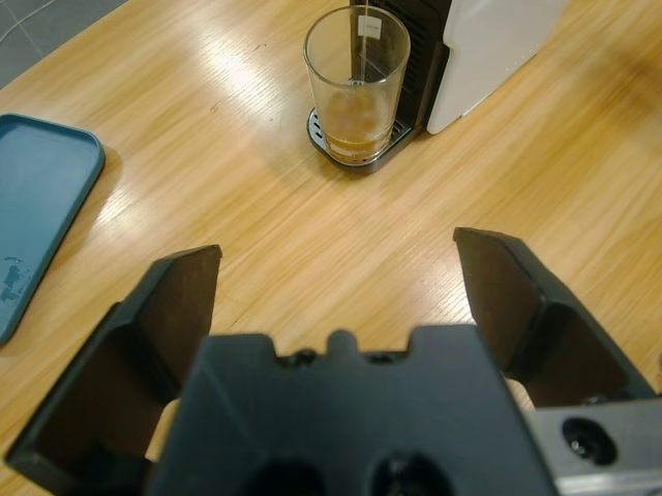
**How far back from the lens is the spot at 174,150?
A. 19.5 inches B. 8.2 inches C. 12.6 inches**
C

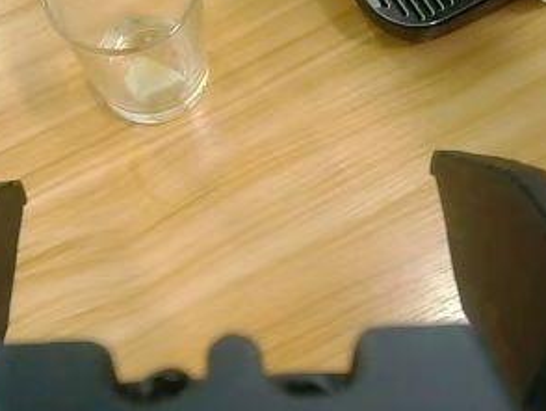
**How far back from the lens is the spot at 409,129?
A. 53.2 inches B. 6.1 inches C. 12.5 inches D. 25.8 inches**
C

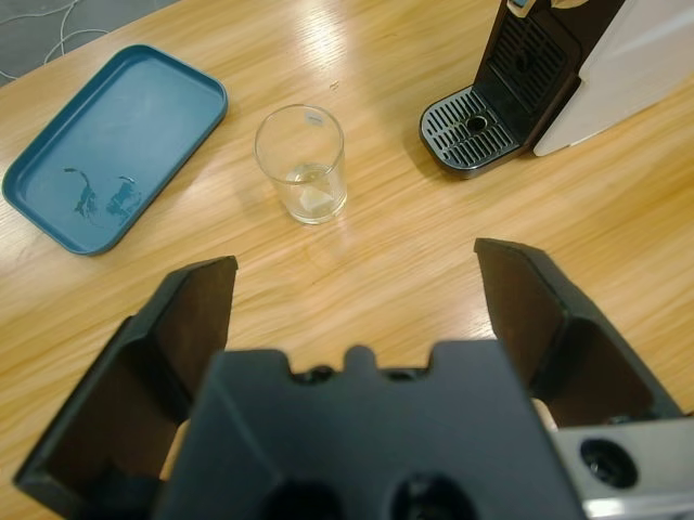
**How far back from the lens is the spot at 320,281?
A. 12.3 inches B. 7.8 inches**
A

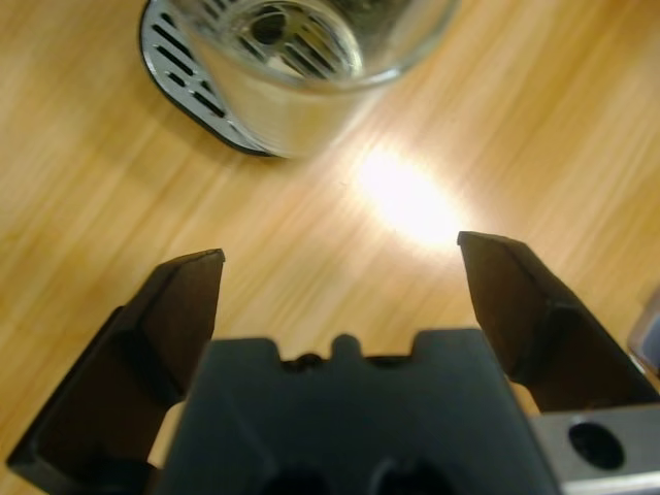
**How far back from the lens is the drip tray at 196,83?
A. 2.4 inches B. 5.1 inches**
B

